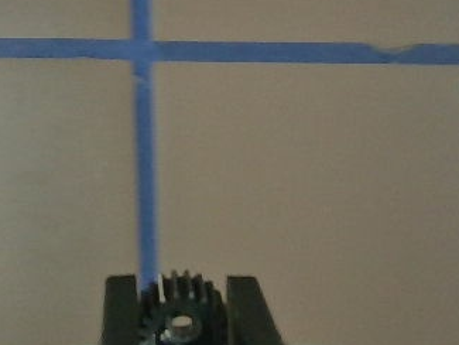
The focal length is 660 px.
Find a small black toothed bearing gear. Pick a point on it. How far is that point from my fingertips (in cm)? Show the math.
Where the fingertips would meet: pixel (181, 317), depth ≈ 16.0 cm
Small black toothed bearing gear: pixel (184, 317), depth ≈ 14.1 cm
Forward = object depth − fingertip depth = 14.1 − 16.0 = -1.9 cm
Right of the fingertips ≈ -0.1 cm
Down from the fingertips ≈ -0.7 cm
Total distance = √(forward² + right² + down²) = √((-1.9)² + (-0.1)² + (-0.7)²) = 2.0 cm
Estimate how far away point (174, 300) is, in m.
0.143
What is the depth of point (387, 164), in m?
0.317
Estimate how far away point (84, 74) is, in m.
0.322
